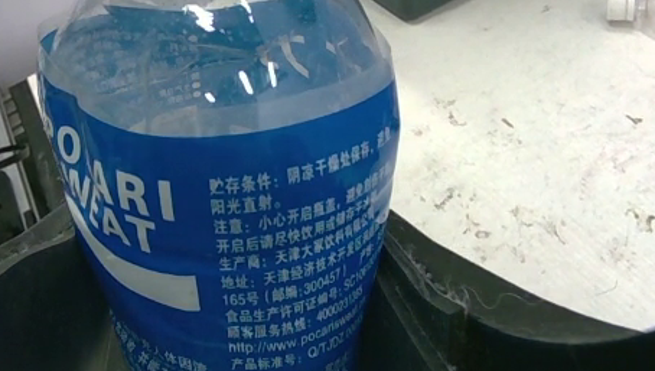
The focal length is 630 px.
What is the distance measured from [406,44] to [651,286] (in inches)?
11.75

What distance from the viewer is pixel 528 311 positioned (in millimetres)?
83

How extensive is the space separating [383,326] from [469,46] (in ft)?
1.735

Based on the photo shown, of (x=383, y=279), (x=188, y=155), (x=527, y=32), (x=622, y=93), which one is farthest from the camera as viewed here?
(x=527, y=32)

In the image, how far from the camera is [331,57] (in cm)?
8.3

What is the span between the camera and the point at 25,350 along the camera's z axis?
0.079 metres

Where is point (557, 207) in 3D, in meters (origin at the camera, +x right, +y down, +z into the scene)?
(0.162, 0.014, 0.477)

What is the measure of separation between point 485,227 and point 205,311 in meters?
0.404

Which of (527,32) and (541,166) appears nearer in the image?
(541,166)

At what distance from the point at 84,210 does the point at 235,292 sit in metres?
0.026

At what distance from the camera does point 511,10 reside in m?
0.619

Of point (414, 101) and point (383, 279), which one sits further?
point (414, 101)

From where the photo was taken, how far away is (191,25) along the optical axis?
3.11 inches

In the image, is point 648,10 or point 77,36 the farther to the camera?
point 648,10

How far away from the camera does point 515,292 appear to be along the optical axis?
9.4 cm

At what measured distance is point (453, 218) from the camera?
1.586 feet

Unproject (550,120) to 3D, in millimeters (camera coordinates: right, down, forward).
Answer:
(177, -54, 528)

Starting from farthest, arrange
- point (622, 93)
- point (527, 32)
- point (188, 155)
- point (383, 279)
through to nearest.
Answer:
point (527, 32) → point (622, 93) → point (383, 279) → point (188, 155)

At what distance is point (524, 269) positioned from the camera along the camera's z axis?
0.451 meters

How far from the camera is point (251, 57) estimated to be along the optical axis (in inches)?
3.10

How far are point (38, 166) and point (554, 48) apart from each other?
0.499m

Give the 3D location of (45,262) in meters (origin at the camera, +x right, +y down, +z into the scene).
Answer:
(-0.044, 0.012, 0.094)

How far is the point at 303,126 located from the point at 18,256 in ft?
0.165
